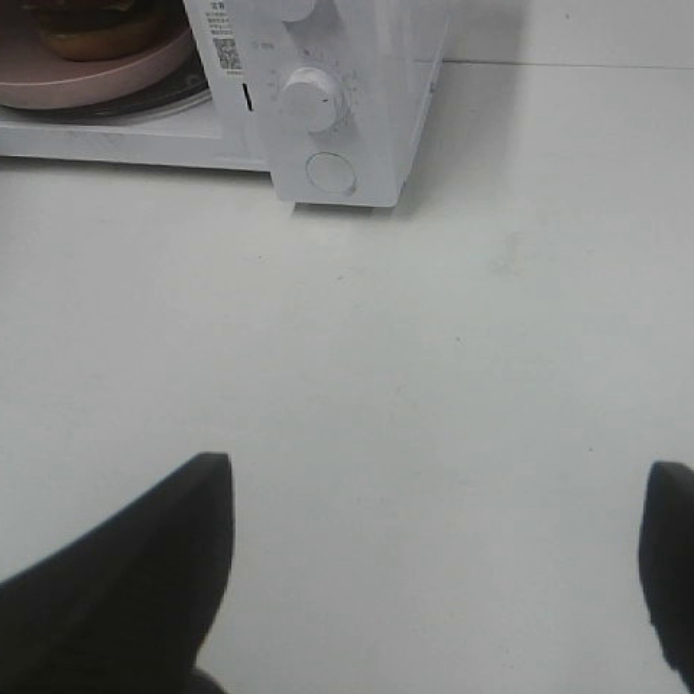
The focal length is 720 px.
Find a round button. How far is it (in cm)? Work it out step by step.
Location: (330, 172)
Endpoints: (306, 170), (355, 175)
Apparent size = sqrt((355 - 306)^2 + (175 - 170)^2) = 49 px
Physical size ≈ 3.5 cm
Distance from the camera = focal length * physical size / apparent size = 720 * 3.5 / 49 = 51.4 cm
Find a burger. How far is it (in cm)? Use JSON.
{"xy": [83, 29], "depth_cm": 60.1}
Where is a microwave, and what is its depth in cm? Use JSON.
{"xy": [307, 93], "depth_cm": 45.2}
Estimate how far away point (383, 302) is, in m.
0.485
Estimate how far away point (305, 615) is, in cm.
34.7
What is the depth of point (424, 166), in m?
0.583
